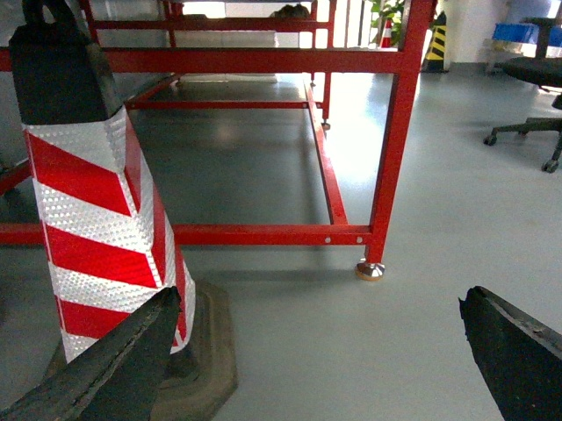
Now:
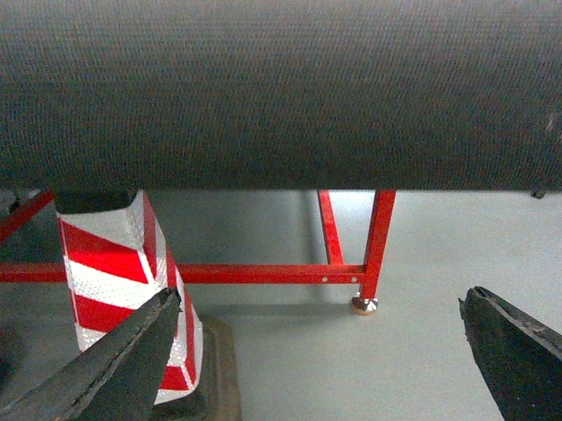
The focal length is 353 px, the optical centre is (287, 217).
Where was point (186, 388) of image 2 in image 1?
[176, 344]
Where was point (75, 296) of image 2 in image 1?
[46, 228]
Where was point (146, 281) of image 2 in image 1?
[128, 213]
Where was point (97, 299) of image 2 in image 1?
[72, 232]
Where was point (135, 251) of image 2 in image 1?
[115, 175]
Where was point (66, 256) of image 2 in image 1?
[35, 180]
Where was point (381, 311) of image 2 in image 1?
[387, 278]
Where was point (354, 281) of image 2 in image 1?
[359, 241]
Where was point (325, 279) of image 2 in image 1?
[328, 239]
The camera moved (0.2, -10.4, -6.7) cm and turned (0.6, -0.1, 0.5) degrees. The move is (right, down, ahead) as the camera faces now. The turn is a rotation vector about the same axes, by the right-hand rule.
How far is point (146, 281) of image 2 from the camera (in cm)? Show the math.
In image 1: (128, 213)
Lens distortion: small
Corrected for the turn = (128, 213) rotated by (-0.6, 0.1, -0.5) degrees = (129, 218)
Parallax in y = 218 - 281 = -63 px
Pixels from centre = 218 - 217 = 1 px
Depth = (focal length * move down - pixels from centre * move ahead) / parallax = (353 * (-10.4) - 1 * (-6.7)) / (-63) = (-3671.2 - (-6.7)) / (-63) = -3664.5 / (-63) = 58.2 cm
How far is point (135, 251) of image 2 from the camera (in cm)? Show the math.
In image 1: (115, 175)
Lens distortion: small
Corrected for the turn = (115, 175) rotated by (-0.6, 0.1, -0.5) degrees = (116, 180)
Parallax in y = 180 - 251 = -71 px
Pixels from centre = 180 - 217 = -37 px
Depth = (focal length * move down - pixels from centre * move ahead) / parallax = (353 * (-10.4) - (-37) * (-6.7)) / (-71) = (-3671.2 - 247.9) / (-71) = -3919.1 / (-71) = 55.2 cm
